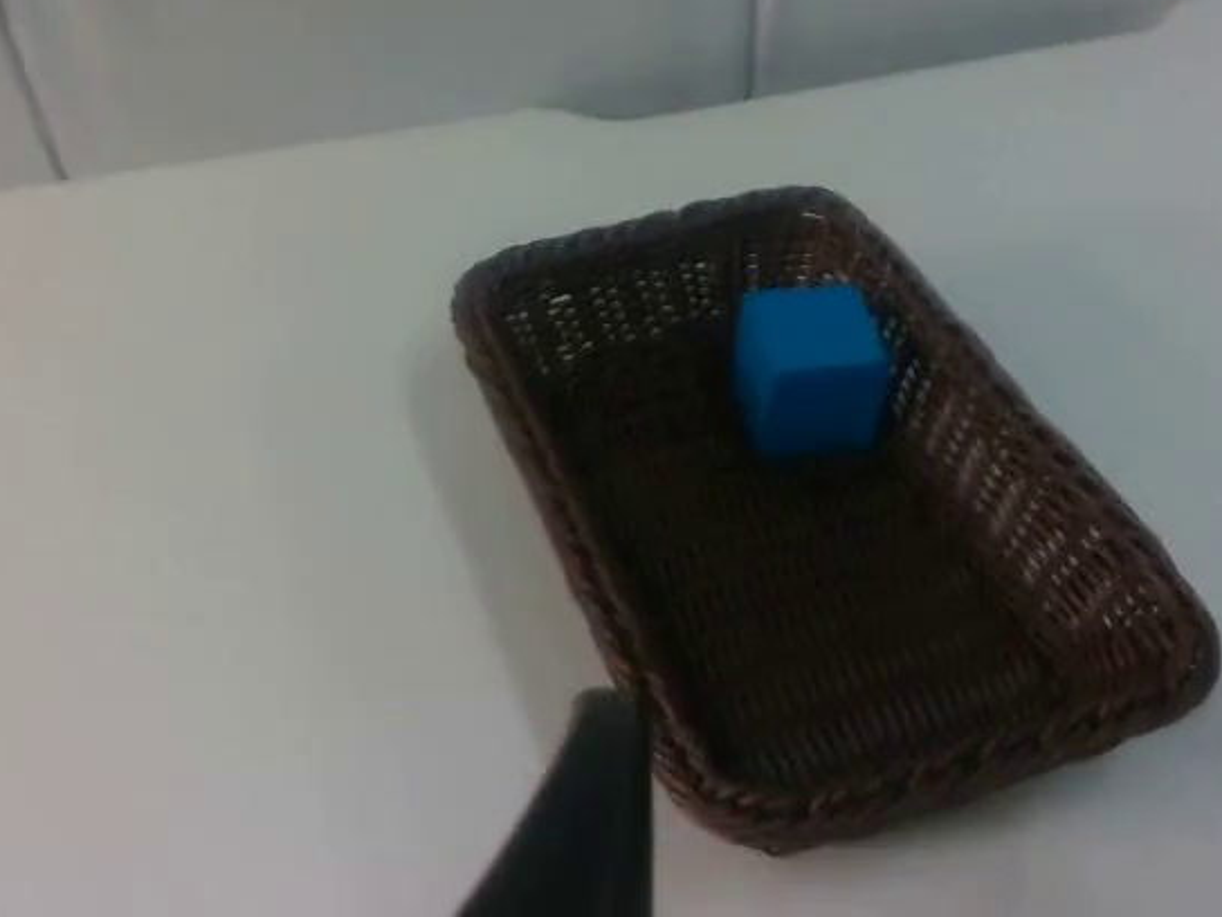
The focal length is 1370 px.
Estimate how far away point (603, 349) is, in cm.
61.4
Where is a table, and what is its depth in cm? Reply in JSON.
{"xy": [196, 511], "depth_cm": 57.7}
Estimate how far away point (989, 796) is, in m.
0.478
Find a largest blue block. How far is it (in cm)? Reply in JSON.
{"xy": [807, 365], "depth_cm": 54.2}
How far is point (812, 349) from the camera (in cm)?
54.8
